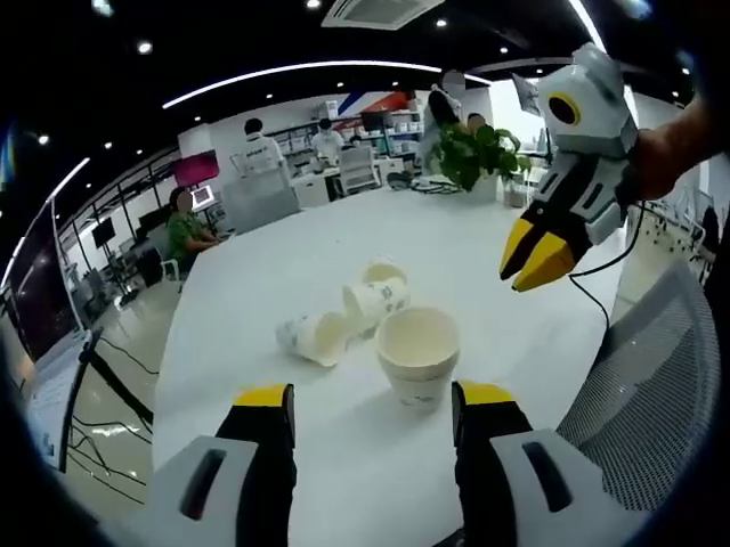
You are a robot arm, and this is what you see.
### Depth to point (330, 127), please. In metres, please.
3.52m.

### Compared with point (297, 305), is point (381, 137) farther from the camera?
Yes.

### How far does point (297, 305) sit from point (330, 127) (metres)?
4.04m.

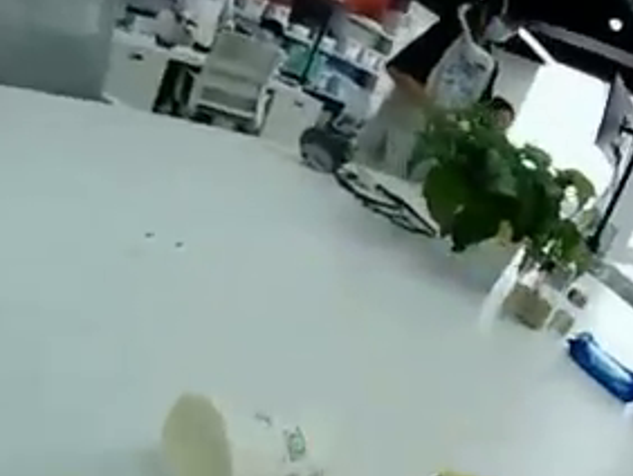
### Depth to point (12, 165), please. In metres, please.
0.51m.

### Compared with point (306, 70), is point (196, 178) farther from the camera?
No.

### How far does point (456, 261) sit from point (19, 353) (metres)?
0.84m.

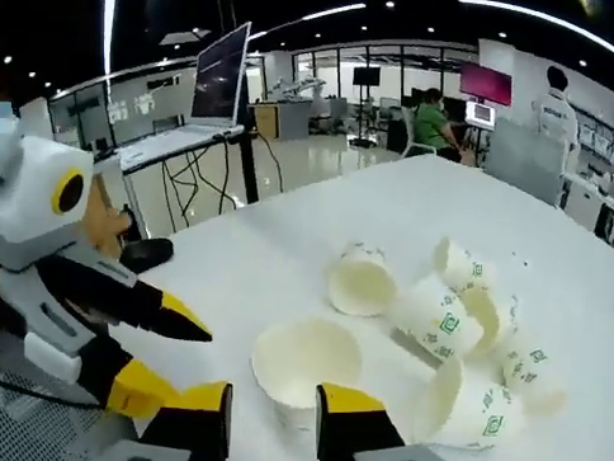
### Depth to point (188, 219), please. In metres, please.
2.07m.

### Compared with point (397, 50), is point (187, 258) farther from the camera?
No.

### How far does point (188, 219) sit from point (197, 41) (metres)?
4.79m.

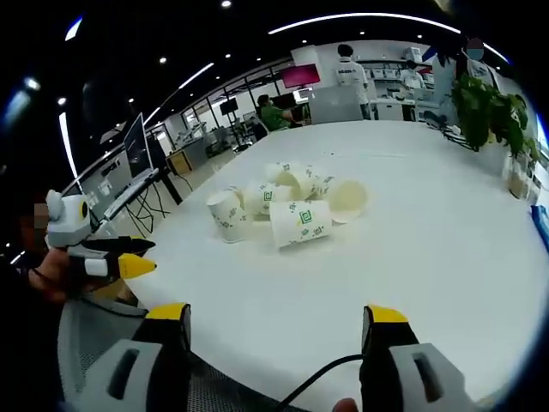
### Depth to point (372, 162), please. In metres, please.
0.43m.

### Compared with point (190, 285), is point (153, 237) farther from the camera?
Yes.

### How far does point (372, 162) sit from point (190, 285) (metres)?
0.52m.

